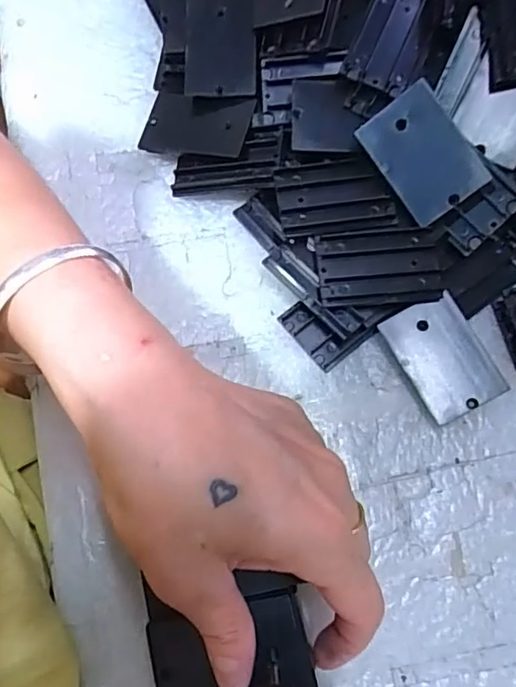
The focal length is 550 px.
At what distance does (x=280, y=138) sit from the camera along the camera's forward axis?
284mm

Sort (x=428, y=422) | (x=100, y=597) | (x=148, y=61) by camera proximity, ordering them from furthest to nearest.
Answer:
(x=148, y=61) > (x=428, y=422) > (x=100, y=597)

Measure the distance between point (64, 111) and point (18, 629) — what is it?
257 millimetres

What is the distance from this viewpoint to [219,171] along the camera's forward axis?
0.931ft

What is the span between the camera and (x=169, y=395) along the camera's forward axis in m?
0.165

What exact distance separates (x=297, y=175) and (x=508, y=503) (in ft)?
0.590

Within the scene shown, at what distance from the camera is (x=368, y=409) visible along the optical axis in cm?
26.1

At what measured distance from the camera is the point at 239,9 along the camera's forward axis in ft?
0.970

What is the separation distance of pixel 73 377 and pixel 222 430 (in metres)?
0.048

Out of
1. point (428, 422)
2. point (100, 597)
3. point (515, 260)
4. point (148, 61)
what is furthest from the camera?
point (148, 61)

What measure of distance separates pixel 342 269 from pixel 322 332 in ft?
0.100

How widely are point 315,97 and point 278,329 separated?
0.116 metres

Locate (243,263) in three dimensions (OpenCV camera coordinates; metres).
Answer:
(-0.008, -0.039, 0.280)

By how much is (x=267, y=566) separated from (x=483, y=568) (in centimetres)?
12.0

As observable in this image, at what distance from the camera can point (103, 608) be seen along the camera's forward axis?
0.224 m

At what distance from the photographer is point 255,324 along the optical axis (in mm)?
272

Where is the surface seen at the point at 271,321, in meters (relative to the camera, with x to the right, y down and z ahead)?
(0.007, -0.010, 0.272)

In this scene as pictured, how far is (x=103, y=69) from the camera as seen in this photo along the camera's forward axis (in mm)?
314

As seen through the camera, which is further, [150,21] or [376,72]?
[150,21]

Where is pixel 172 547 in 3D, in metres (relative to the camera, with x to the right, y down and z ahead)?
(-0.026, 0.062, 0.162)

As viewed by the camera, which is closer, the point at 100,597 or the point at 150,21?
the point at 100,597

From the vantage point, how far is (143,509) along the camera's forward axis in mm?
160

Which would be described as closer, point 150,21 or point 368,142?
point 368,142
